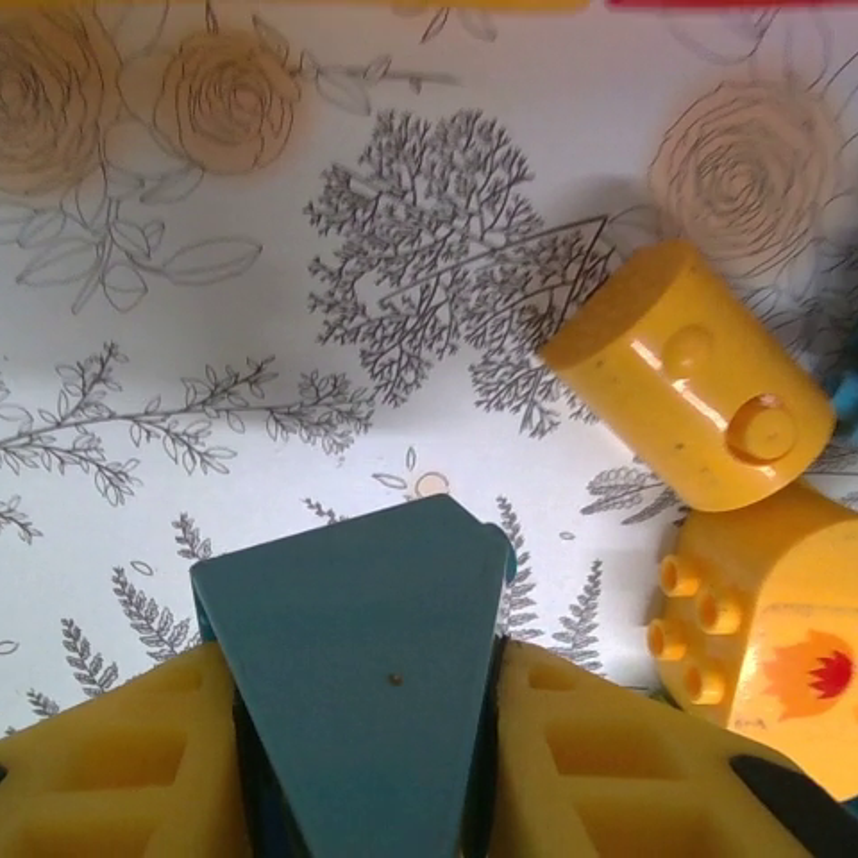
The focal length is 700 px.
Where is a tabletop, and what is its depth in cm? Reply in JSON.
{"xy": [43, 267], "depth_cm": 14.2}
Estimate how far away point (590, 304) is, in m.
0.14
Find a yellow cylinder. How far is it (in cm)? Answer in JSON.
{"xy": [687, 376], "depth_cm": 12.2}
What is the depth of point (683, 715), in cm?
7.0
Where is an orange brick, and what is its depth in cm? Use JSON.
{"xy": [796, 660], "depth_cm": 13.4}
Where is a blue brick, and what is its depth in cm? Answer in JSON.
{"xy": [356, 660], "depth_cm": 7.6}
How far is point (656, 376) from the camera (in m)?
0.12
